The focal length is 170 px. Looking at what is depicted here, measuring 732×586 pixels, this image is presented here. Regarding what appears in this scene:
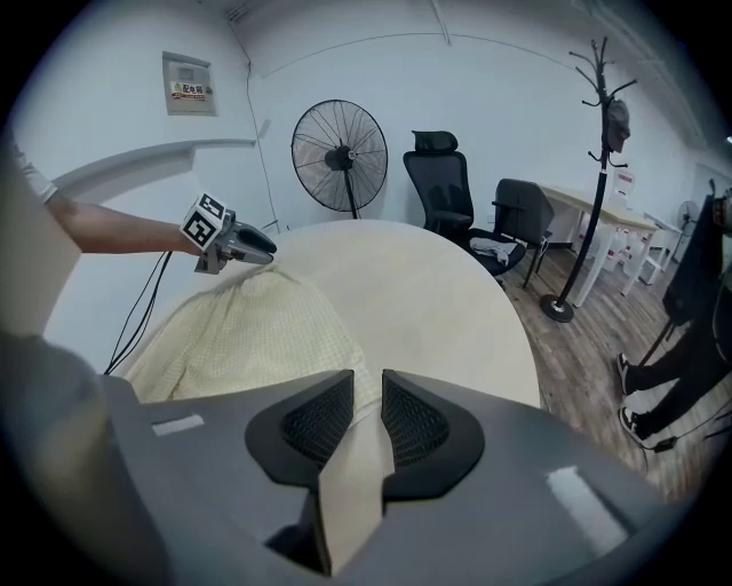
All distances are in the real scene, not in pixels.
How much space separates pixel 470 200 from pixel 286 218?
5.095 feet

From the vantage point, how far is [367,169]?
1134mm

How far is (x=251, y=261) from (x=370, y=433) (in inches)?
14.64

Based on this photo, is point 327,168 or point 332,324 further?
point 327,168

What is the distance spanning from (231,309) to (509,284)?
1655 millimetres

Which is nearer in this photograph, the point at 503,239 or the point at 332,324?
the point at 332,324

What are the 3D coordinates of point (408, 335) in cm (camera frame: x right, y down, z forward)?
(4.5, 5.5, 18.2)

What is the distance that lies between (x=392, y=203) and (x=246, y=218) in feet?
4.076

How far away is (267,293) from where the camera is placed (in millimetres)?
302

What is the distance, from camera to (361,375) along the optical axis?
6.09 inches

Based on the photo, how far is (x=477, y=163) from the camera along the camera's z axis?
3.719ft

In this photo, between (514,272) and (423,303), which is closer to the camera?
(423,303)

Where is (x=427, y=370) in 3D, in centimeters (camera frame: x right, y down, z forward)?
(5.5, 7.9, 14.7)

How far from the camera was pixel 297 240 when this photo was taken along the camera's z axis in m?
0.536

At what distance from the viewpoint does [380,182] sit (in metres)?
1.209

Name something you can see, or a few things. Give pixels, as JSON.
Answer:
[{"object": "wall sign", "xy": [191, 89]}]

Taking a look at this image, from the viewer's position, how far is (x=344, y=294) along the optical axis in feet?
0.857

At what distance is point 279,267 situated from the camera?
392 millimetres
